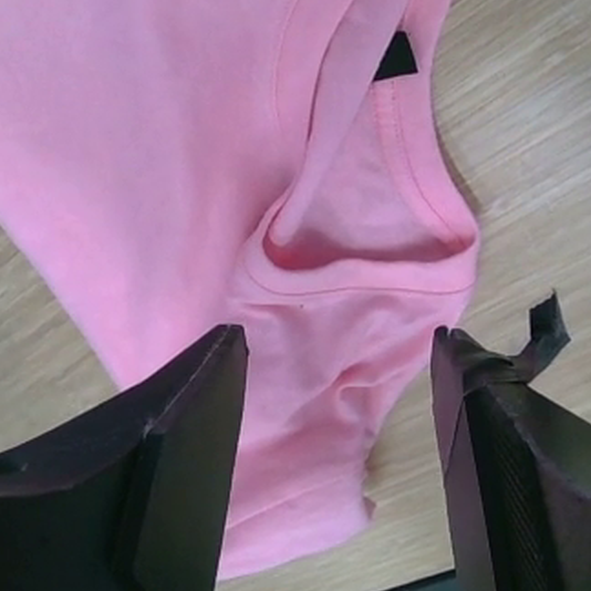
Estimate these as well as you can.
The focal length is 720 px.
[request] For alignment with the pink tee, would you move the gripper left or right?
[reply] left
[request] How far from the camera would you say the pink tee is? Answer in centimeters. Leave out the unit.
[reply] 26.0
